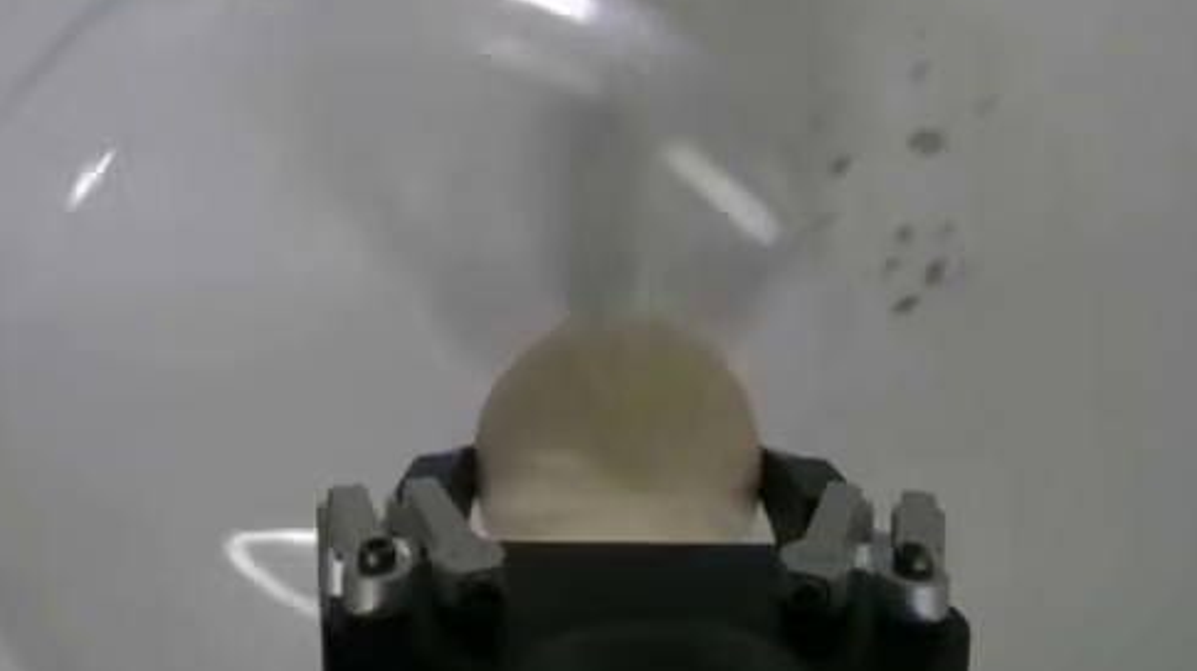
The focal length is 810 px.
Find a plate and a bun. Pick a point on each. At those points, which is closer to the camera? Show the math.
Plate: at (223, 314), depth ≈ 30.4 cm
Bun: at (615, 428), depth ≈ 21.0 cm
Compare the depths: 21.0 < 30.4
Closer to the camera: bun
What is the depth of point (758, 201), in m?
0.33
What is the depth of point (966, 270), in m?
0.34
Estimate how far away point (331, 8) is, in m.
0.31
